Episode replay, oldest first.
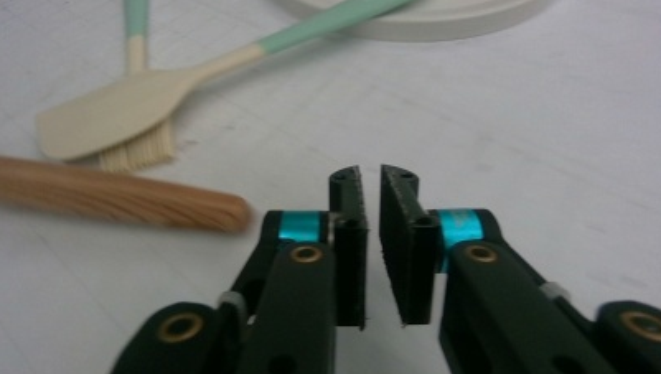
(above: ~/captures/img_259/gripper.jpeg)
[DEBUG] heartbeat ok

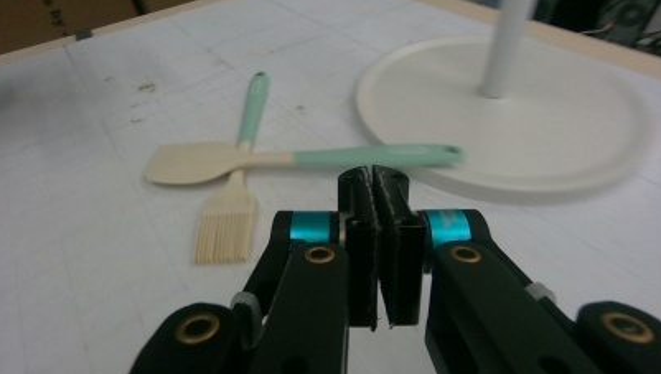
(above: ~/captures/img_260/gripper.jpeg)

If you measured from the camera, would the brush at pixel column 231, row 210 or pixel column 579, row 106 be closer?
The brush at pixel column 231, row 210
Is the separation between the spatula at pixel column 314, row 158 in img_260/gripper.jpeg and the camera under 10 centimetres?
No
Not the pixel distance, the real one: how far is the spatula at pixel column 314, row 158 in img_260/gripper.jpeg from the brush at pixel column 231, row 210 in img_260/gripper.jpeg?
Around 6.3 centimetres
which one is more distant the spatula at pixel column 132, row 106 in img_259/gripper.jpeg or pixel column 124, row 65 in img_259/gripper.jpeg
Pixel column 124, row 65 in img_259/gripper.jpeg
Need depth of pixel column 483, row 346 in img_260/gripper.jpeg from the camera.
Around 5.3 centimetres
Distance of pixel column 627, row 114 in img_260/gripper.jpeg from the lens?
Around 24.0 centimetres
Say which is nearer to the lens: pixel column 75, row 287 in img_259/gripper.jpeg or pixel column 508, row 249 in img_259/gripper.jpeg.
Pixel column 508, row 249 in img_259/gripper.jpeg
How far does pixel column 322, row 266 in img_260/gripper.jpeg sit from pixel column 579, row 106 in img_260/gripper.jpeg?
Around 26.7 centimetres
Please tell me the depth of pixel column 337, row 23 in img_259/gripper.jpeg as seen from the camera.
Around 17.8 centimetres
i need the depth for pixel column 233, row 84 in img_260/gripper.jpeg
Around 32.8 centimetres
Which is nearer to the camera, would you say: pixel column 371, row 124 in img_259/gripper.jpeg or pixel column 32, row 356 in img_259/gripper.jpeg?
Pixel column 32, row 356 in img_259/gripper.jpeg
